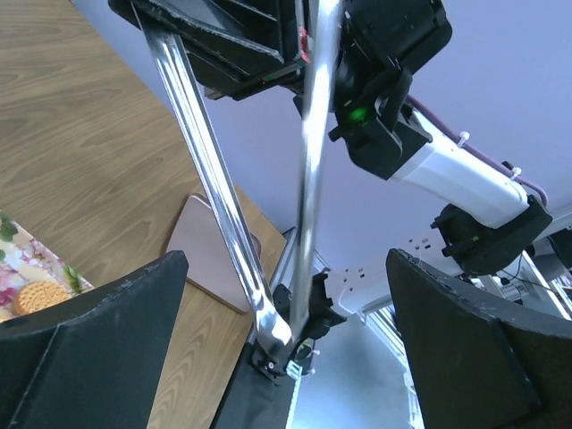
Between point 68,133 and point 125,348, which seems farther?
point 68,133

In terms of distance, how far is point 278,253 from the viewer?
2.588 feet

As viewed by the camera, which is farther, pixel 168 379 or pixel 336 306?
pixel 336 306

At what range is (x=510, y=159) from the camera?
2.457ft

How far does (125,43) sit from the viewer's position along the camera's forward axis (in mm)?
752

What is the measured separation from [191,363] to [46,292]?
0.207m

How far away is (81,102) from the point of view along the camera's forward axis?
1.876 feet

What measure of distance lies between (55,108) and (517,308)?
2.064ft

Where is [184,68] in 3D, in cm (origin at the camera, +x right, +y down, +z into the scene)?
(-4.6, -6.6, 15.4)

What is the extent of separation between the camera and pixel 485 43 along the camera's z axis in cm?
65.0

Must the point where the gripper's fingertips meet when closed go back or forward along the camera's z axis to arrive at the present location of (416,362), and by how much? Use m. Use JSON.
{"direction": "back", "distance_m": 0.031}

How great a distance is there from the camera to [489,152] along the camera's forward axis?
749 millimetres

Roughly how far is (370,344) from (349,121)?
2.459ft

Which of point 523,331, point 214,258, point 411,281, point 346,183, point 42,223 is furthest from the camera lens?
point 346,183

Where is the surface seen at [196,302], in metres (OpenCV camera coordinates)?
(-0.144, 0.133, 0.541)

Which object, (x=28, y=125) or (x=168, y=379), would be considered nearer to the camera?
(x=168, y=379)

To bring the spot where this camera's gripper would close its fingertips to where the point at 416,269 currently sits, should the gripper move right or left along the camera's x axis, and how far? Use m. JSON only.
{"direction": "right", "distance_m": 0.046}

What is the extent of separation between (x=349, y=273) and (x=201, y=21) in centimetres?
45.5

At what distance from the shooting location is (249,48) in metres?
0.180

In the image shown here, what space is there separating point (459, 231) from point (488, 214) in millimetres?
56

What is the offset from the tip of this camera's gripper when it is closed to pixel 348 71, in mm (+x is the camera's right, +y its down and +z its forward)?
(50, -136, 131)

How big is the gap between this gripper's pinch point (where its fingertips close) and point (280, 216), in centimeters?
74.5

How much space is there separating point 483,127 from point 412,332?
2.435 ft

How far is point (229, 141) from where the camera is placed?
2.694 ft

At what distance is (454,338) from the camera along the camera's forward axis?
9.1cm

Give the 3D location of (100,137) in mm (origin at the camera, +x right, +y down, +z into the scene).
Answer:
(-306, -130, 563)

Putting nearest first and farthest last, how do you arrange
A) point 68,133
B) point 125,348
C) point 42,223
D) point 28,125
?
point 125,348 < point 42,223 < point 28,125 < point 68,133
